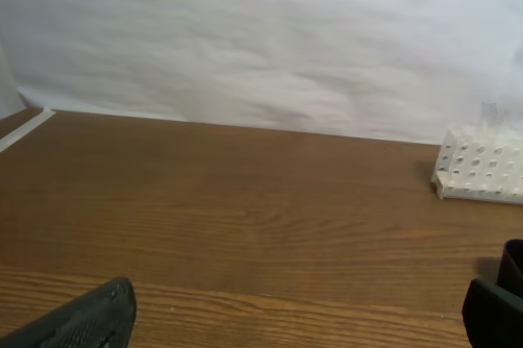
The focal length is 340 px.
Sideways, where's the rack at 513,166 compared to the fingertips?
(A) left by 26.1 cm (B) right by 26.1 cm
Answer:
(B) right by 26.1 cm
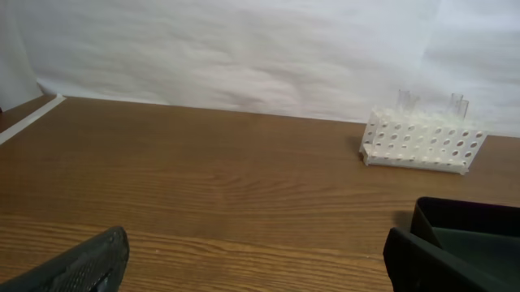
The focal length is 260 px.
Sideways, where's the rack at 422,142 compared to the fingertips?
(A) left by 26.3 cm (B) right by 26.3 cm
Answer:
(B) right by 26.3 cm
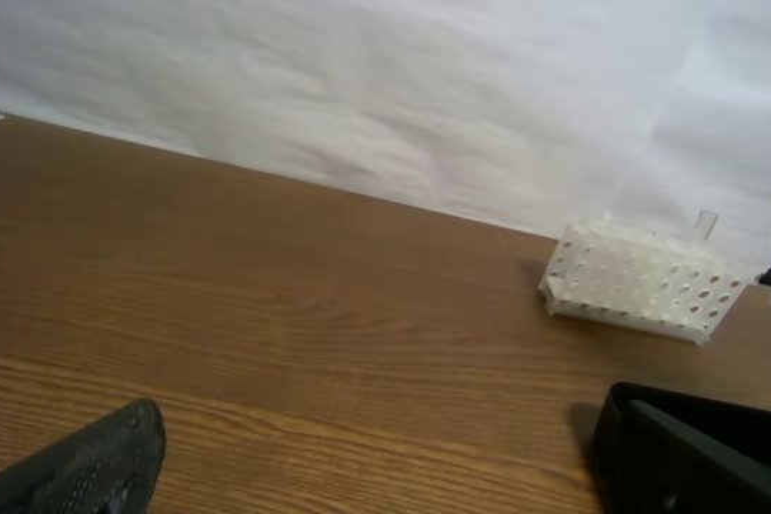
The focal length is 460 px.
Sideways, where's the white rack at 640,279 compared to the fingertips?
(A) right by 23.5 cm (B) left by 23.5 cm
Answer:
(A) right by 23.5 cm
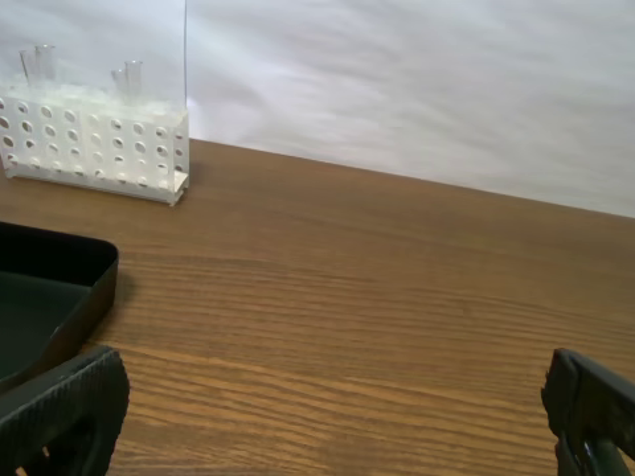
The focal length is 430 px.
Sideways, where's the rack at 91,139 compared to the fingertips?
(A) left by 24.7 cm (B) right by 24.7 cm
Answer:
(A) left by 24.7 cm
